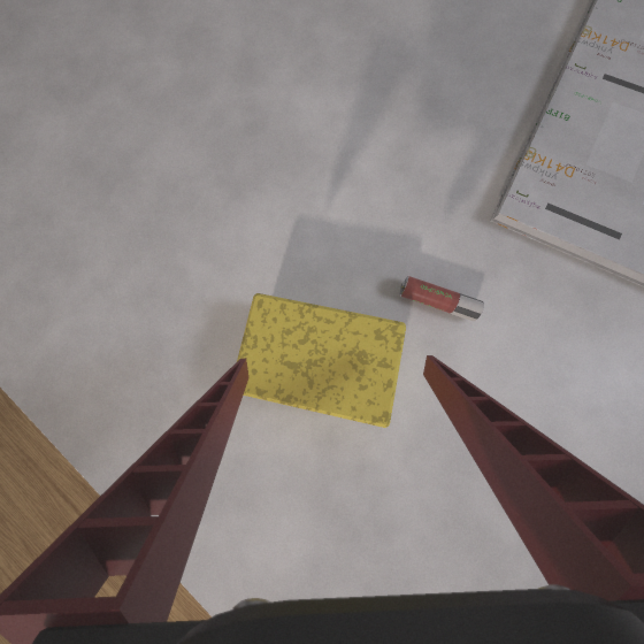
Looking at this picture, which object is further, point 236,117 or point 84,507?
point 84,507

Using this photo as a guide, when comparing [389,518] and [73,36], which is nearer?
[389,518]

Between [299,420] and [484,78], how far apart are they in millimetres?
293

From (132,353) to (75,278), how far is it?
0.074 metres

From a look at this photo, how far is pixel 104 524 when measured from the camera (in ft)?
0.158

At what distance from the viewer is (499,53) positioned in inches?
8.00

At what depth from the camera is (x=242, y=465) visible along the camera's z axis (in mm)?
166

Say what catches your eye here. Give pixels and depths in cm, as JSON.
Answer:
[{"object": "battery", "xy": [442, 298], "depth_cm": 16.2}, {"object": "sponge", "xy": [322, 359], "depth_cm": 13.8}]

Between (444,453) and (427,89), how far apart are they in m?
0.268

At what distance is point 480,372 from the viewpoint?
16.8 centimetres

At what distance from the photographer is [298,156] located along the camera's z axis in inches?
7.75

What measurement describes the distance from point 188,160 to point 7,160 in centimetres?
14.9

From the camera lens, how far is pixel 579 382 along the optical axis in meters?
0.165

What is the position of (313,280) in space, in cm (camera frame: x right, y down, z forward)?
(-0.6, -3.0, 18.2)

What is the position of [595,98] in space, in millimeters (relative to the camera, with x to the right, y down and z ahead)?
(194, -159, 182)

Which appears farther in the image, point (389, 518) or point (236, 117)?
point (236, 117)

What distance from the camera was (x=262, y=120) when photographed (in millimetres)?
203

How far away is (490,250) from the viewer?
0.591ft
